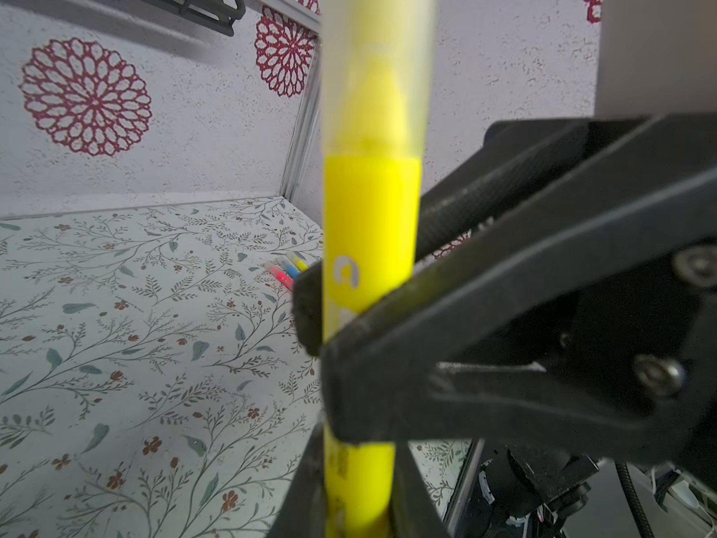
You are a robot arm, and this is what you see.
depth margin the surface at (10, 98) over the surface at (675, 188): 381 mm
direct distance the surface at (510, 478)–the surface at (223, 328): 434 mm
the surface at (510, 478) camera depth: 382 mm
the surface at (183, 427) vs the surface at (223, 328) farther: The surface at (223, 328)
